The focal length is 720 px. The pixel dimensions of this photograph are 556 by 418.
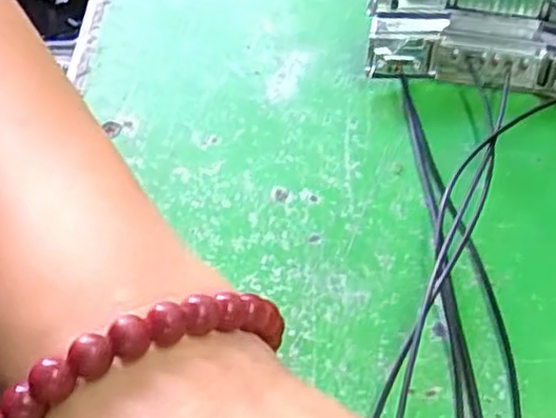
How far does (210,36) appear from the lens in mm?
321

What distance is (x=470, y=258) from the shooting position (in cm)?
24.3

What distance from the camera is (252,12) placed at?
0.329 m

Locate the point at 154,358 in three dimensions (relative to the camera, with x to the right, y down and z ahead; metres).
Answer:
(-0.023, 0.028, 0.138)

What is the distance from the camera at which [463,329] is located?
8.91 inches

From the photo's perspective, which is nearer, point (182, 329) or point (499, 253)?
point (182, 329)

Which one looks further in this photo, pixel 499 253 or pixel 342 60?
pixel 342 60

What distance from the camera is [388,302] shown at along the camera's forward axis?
23.5 centimetres

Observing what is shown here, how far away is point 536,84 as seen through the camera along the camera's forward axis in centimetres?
28.2

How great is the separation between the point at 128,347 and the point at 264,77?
189 millimetres

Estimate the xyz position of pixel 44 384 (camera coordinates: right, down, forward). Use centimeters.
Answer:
(-4.2, 3.1, 13.1)

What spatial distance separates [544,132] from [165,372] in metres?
0.195

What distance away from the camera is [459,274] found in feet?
0.778

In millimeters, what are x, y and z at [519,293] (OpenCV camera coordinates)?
(80, 28, 235)

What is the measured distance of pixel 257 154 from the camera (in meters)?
0.278

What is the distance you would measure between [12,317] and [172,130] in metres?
0.156

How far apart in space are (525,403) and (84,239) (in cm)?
13.8

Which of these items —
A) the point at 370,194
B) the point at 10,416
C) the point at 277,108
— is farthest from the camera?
the point at 277,108

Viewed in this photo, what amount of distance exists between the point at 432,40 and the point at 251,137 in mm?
84

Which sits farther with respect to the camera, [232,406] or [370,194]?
[370,194]

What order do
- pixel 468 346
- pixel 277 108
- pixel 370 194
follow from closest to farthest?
pixel 468 346 → pixel 370 194 → pixel 277 108

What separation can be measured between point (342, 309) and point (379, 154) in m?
0.067

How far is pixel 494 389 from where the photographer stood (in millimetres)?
215
